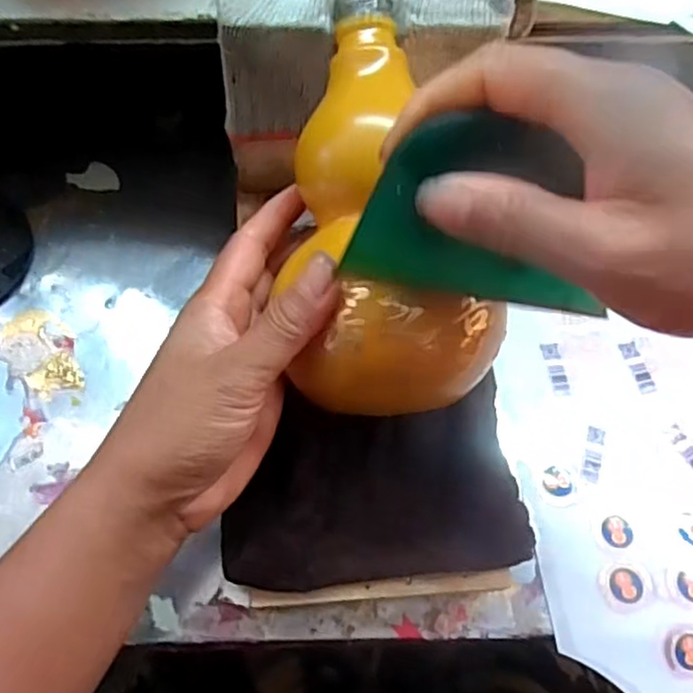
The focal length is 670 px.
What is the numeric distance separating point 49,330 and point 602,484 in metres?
0.322

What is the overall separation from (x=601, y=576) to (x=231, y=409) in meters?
0.222

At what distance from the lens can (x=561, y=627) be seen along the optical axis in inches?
13.15

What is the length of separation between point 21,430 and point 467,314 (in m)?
0.250

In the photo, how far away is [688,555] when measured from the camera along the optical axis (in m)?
0.353

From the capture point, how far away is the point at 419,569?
0.305 metres

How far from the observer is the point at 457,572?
307 millimetres

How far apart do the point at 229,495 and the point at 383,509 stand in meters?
0.079

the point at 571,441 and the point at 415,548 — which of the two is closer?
the point at 415,548

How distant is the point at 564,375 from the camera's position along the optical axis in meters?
0.393

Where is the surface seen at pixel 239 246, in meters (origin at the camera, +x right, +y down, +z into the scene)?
(-0.046, -0.043, 0.287)

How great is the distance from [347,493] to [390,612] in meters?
0.068

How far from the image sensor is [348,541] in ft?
0.999

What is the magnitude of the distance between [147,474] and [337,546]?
0.101 meters

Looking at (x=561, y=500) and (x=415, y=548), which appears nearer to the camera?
(x=415, y=548)

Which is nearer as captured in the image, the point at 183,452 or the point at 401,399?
the point at 183,452

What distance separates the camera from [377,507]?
31.6cm

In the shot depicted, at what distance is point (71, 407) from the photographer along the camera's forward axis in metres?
0.364

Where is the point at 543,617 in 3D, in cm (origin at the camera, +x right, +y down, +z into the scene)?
(9.8, 13.5, 33.5)

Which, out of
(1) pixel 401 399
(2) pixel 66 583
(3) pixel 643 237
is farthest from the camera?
(1) pixel 401 399

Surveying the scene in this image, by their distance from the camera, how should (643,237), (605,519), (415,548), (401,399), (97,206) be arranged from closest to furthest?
(643,237) < (401,399) < (415,548) < (605,519) < (97,206)

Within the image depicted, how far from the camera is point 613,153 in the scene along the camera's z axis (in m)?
0.184

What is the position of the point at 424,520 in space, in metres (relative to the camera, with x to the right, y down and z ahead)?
(0.037, 0.082, 0.315)
